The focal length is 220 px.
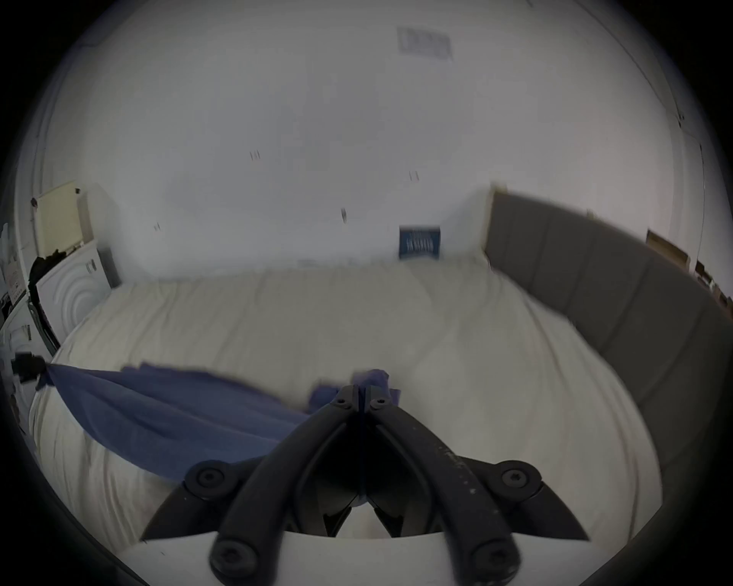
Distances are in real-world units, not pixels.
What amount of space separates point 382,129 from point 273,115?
0.420 m

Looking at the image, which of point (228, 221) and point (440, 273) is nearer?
point (440, 273)

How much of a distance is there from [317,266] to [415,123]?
68.1cm

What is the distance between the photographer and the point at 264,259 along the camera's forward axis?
87.8 centimetres

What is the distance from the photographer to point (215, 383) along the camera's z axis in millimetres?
308

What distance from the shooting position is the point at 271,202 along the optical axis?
0.761m

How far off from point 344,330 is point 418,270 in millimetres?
397

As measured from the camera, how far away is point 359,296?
1.954 feet

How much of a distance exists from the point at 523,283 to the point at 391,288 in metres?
0.424

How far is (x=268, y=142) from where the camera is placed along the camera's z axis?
64.2 centimetres

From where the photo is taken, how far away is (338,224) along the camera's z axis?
0.832 m

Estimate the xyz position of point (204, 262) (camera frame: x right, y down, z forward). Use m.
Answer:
(-0.784, -0.151, 0.849)

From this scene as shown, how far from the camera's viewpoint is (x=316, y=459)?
54mm

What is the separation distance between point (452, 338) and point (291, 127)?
2.852 ft

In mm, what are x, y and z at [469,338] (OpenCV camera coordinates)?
(212, 94, 411)

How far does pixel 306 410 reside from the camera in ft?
0.939

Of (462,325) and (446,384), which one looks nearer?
(446,384)

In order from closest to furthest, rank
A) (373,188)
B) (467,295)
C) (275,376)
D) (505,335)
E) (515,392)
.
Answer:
(515,392) → (275,376) → (505,335) → (467,295) → (373,188)

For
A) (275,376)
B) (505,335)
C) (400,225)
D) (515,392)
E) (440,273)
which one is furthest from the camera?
(400,225)

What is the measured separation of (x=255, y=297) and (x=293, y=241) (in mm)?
340

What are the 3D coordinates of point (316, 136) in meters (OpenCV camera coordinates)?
(-0.187, -0.582, 0.653)

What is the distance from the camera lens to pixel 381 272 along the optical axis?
735 millimetres

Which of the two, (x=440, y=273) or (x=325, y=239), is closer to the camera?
(x=440, y=273)
